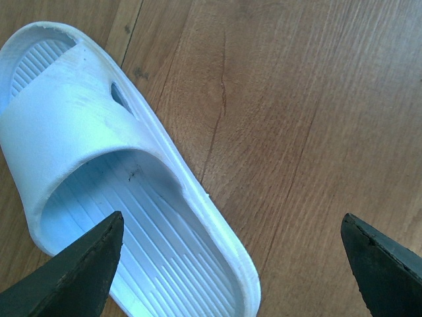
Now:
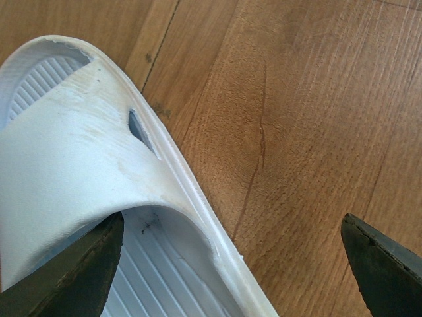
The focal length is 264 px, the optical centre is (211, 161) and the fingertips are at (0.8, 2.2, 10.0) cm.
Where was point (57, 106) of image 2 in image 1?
[53, 81]
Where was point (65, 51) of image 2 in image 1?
[54, 35]
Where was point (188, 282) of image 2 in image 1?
[167, 212]
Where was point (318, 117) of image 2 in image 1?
[267, 73]
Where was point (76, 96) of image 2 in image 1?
[67, 72]
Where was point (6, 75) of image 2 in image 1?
[5, 57]
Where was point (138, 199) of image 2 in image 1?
[120, 144]
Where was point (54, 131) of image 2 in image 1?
[53, 100]
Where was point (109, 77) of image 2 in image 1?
[93, 56]
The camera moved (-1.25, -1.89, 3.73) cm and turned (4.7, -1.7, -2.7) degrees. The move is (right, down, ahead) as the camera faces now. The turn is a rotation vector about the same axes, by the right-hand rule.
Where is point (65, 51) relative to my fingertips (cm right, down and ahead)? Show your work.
Same point in image 1: (54, 35)
Lens distortion: too large to triangulate
Depth ~ 14.4 cm
Right of the camera ~ -8.1 cm
Down from the camera ~ -6.1 cm
Offset = (right, down, depth) - fingertips = (-8.1, -6.1, 14.4) - (0.8, 2.2, 10.0) = (-8.9, -8.3, 4.4) cm
Between the fingers? no
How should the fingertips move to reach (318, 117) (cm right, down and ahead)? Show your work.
Same point in image 1: (267, 73)
Lens distortion: small
With the camera's turn undone = (267, 73) rotated by (-4.7, 1.7, 2.7) degrees = (277, 99)
Disparity in x = 277 - 318 = -41 px
Pixels from centre = 277 - 211 = 66 px
Depth = (focal length * move right - pixels from centre * move ahead) / disparity = (264 * (-1.25) - 66 * 3.73) / (-41) = (-330 - 246.18) / (-41) = -576.18 / (-41) = 14.1 cm
Right of the camera = (x - centre x) * depth / focal length = (318 - 211) * 14.1 / 264 = 5.7 cm
Down from the camera = (y - centre y) * depth / focal length = (117 - 161) * 14.1 / 264 = -2.4 cm
Offset = (right, down, depth) - fingertips = (5.7, -2.4, 14.1) - (0.8, 2.2, 10.0) = (4.9, -4.6, 4.1) cm
Between the fingers? no
